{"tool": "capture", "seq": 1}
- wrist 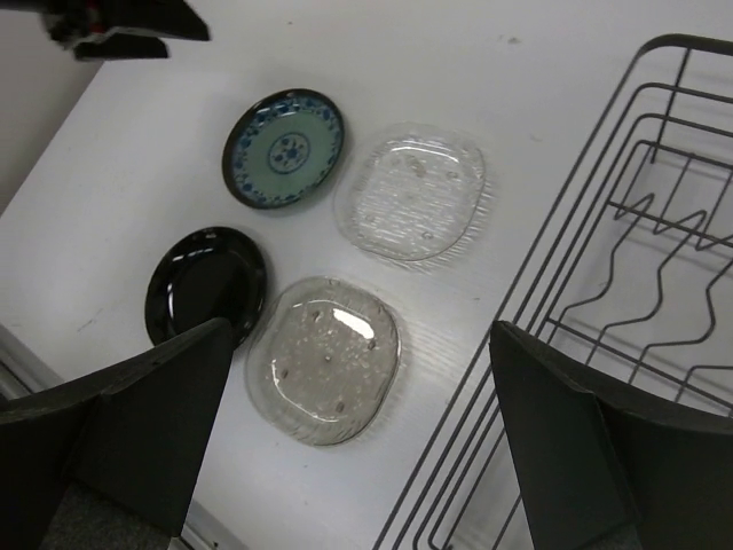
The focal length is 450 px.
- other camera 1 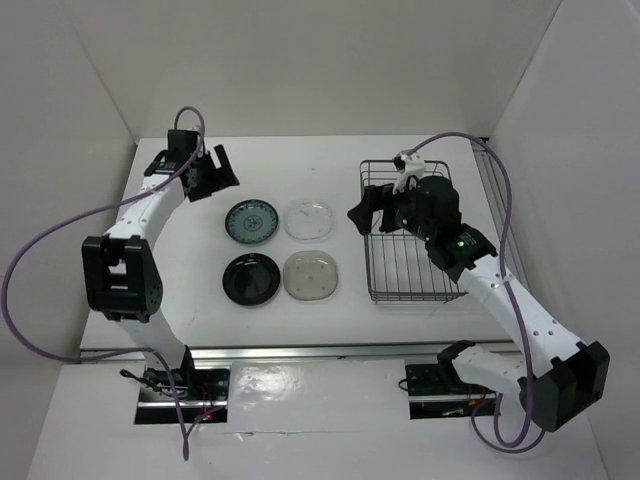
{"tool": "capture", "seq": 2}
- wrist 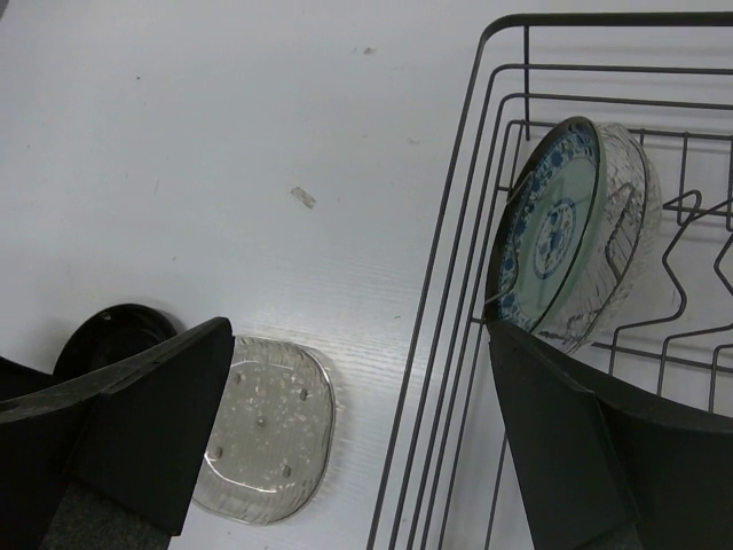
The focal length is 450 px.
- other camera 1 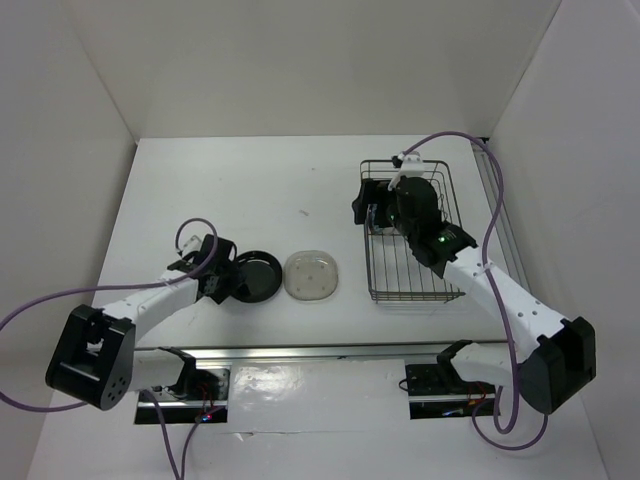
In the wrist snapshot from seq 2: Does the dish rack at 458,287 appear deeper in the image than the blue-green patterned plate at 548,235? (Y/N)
Y

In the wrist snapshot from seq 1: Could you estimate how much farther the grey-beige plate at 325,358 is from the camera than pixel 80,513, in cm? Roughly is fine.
The depth gap between pixel 80,513 and the farther grey-beige plate at 325,358 is 34 cm.

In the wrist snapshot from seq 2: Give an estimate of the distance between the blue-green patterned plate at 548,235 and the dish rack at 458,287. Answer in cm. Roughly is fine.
Measured in 3D, the distance from the blue-green patterned plate at 548,235 to the dish rack at 458,287 is 9 cm.

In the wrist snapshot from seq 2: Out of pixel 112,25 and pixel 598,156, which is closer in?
Comparing pixel 112,25 and pixel 598,156, the smaller distance from the camera belongs to pixel 598,156.

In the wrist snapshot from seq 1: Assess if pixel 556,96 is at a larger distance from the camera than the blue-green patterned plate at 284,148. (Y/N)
N

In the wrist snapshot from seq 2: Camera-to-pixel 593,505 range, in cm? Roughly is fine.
The estimated depth of pixel 593,505 from the camera is 8 cm.

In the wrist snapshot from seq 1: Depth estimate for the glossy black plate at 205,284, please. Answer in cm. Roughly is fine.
Along the camera's viewing axis, the glossy black plate at 205,284 is 48 cm out.

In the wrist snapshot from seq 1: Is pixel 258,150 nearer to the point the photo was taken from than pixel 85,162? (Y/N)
Y

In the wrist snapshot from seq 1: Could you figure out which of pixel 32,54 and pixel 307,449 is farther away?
Of pixel 32,54 and pixel 307,449, the one sitting further away is pixel 32,54.

